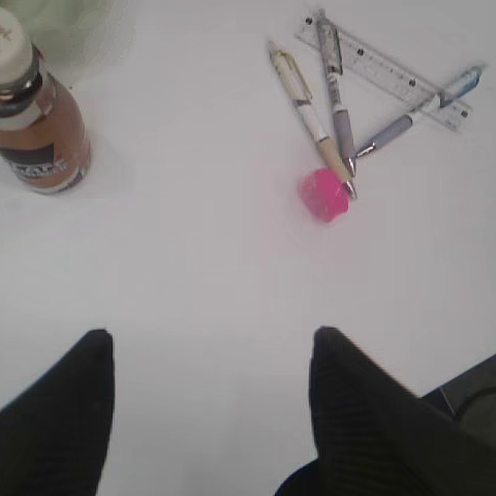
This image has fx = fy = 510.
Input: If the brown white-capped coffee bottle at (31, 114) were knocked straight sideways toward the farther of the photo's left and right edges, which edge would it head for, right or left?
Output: Right
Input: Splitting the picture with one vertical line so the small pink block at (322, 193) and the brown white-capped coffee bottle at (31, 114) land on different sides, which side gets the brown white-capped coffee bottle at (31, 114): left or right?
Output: Left
